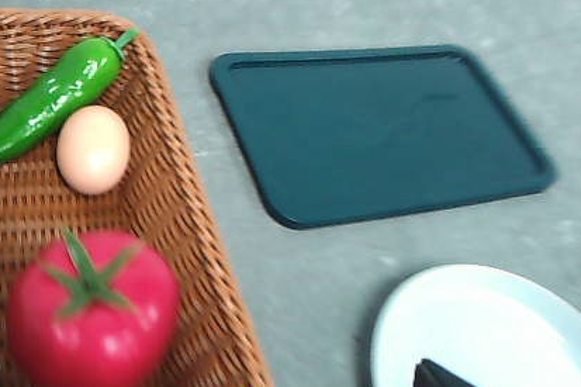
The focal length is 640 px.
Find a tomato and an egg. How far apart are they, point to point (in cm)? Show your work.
Tomato: pixel (92, 310), depth ≈ 28.5 cm
Egg: pixel (94, 142), depth ≈ 37.1 cm
Difference across the image ≈ 8.7 cm
Depth difference = 37.1 - 28.5 = 8.6 cm
Distance = √(difference across the image² + depth difference²) = √(8.7² + 8.6²) = 12.2 cm
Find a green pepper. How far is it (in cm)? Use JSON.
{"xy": [86, 71], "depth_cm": 38.7}
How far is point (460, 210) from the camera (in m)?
0.490
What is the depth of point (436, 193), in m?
0.487
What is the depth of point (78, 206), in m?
0.389
